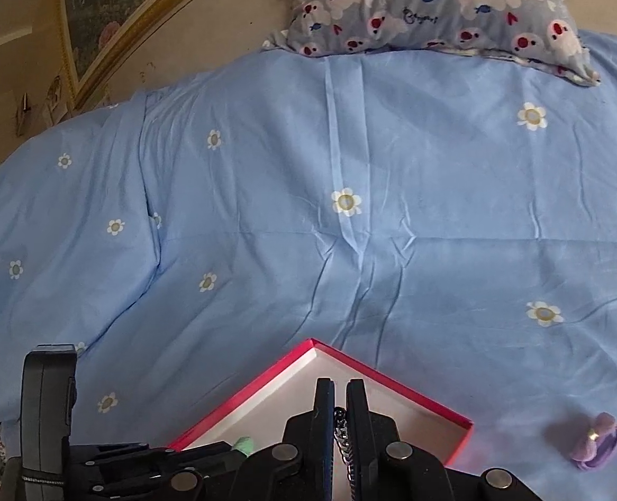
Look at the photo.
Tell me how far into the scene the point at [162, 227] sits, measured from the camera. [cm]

about 77.8 centimetres

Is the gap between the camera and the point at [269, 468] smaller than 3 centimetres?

no

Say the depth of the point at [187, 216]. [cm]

about 71.5 centimetres

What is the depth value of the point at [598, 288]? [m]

about 0.280 metres

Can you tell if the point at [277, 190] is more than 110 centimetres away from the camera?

no

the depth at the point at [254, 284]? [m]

about 0.570 metres

